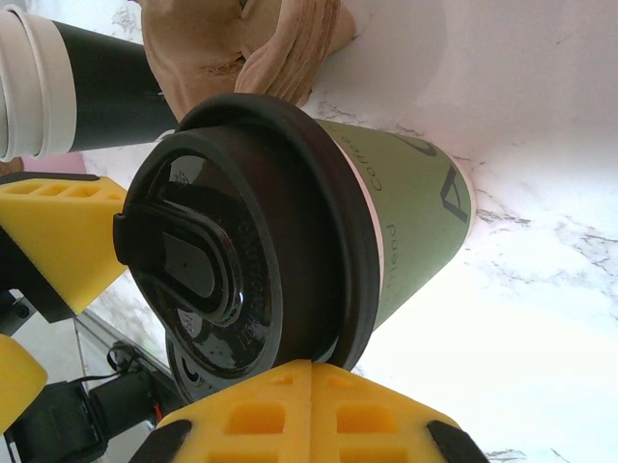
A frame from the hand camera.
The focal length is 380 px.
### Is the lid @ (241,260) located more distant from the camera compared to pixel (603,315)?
No.

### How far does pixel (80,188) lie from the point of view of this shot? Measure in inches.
Maybe 5.7 in.

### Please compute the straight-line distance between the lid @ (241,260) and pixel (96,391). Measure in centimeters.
Roughly 45.1 cm in a straight line.

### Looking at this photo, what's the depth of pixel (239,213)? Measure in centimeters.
Somewhere near 8.5 cm.

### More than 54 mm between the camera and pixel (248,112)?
Yes.

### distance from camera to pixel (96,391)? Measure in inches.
Close to 17.0 in.

